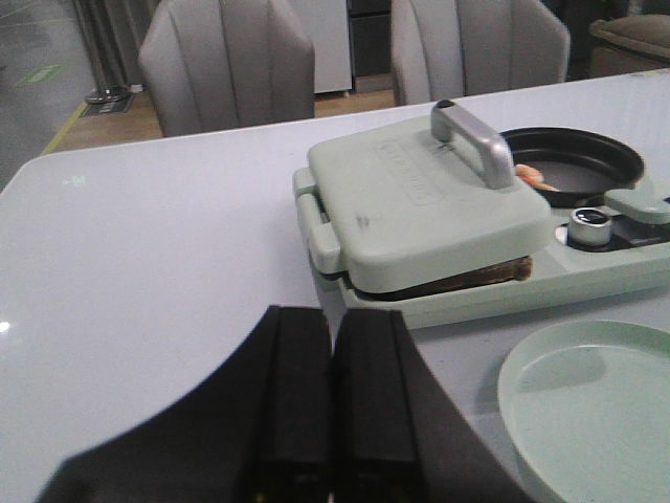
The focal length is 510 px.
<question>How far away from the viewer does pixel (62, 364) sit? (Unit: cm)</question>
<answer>44.7 centimetres.</answer>
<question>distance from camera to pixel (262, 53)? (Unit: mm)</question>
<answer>1523 millimetres.</answer>
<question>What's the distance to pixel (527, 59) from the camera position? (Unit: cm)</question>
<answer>137.5 centimetres.</answer>
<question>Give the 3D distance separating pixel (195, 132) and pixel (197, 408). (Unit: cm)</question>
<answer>158.2 centimetres.</answer>
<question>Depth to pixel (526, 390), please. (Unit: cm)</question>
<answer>38.0 centimetres.</answer>
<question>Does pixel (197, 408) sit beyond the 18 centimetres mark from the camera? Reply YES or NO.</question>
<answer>NO.</answer>
